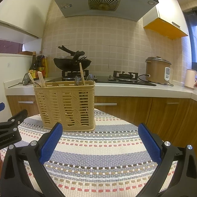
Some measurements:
Q: What's the depth of the brown rice cooker at 158,69 in this frame? Use a full sentence.
A: The brown rice cooker at 158,69 has a depth from the camera of 68.9 centimeters.
Q: How much is the distance from the brown rice cooker at 158,69 to the striped woven cloth at 101,151? Use a full sentence.
A: The vector from the brown rice cooker at 158,69 to the striped woven cloth at 101,151 has a length of 81.7 centimeters.
Q: What distance separates the striped woven cloth at 101,151 from the camera? Use a full sentence.
A: The estimated depth of the striped woven cloth at 101,151 from the camera is 20.8 centimeters.
Q: Relative to the camera, is the spot at pixel 30,88 farther off than the spot at pixel 73,47? True or false?
A: false
Q: How far is the spot at pixel 30,88 from the spot at pixel 109,116? Use a full sentence.
A: The vector from the spot at pixel 30,88 to the spot at pixel 109,116 has a length of 44.8 centimeters.
